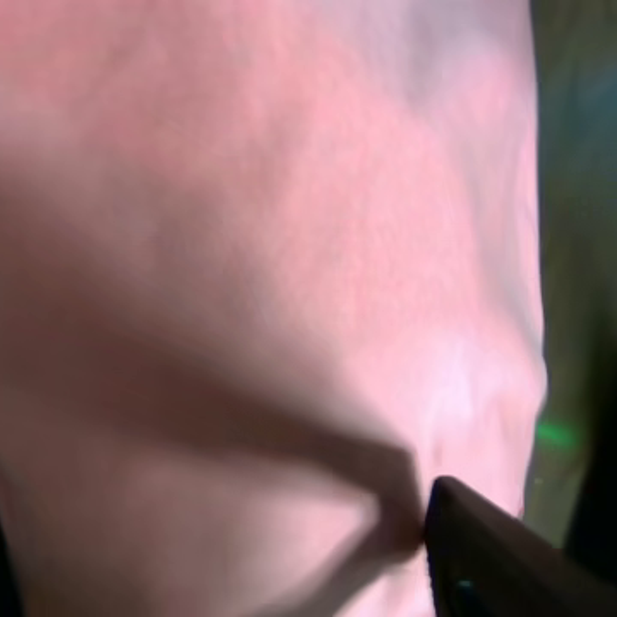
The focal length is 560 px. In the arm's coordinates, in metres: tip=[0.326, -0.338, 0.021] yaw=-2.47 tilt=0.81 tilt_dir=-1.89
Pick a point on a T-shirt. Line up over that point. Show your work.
T-shirt: at (189, 257)
Spot straight below the gripper: (221, 505)
Offset right in the picture: about -0.005 m
Offset up in the picture: about 0.042 m
Picture right, in the arm's axes = (cos(yaw), sin(yaw)) = (cos(-2.47), sin(-2.47)) = (-0.783, -0.622)
Picture up, in the arm's axes = (-sin(yaw), cos(yaw)) = (0.622, -0.783)
Move = offset right * picture right + offset up * picture up = -0.005 * (-0.783, -0.622) + 0.042 * (0.622, -0.783) = (0.030, -0.030) m
Goal = tip + move = (0.326, -0.338) + (0.030, -0.030) = (0.356, -0.368) m
Length of the move = sqrt(0.030^2 + (-0.030)^2) = 0.042 m
Lined up before moving (within 0.02 m)? 0.042 >= 0.02, so no
